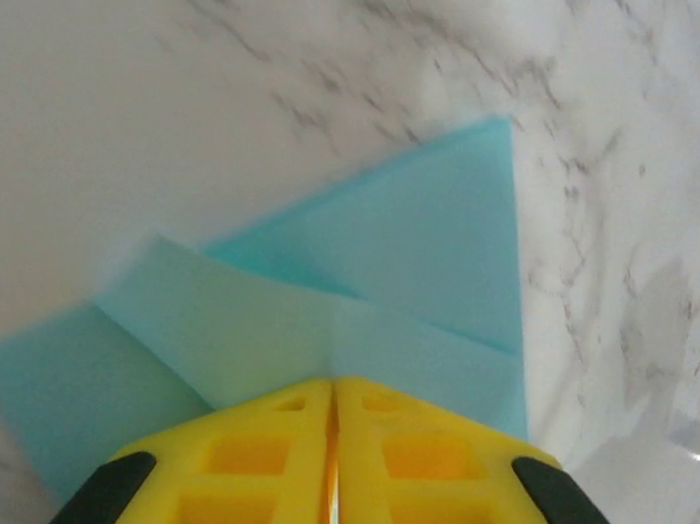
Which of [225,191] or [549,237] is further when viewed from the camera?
[549,237]

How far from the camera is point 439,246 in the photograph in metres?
0.104

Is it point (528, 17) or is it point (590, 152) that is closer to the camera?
point (528, 17)

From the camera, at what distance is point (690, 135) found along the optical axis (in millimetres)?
173

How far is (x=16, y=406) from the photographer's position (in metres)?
0.061

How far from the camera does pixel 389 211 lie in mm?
93

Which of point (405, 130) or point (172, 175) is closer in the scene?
point (172, 175)

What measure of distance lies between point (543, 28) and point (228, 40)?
0.075 m

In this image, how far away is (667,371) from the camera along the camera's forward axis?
0.209 metres

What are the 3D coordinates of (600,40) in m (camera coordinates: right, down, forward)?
(0.061, -0.054, 0.126)

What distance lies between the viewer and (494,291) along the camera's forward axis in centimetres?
11.9

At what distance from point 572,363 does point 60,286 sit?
139 millimetres

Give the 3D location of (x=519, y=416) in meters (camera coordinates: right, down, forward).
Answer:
(0.042, 0.039, 0.133)

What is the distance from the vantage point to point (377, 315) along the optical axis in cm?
9.7

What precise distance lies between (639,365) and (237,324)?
16.6 centimetres

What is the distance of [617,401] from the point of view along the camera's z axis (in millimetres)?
183

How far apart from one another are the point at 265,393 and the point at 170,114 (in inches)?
1.78

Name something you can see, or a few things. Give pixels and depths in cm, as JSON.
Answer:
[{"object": "half-folded teal paper sheet", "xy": [421, 245], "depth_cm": 10.0}, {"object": "marble tabletop", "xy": [105, 45], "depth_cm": 5.8}]
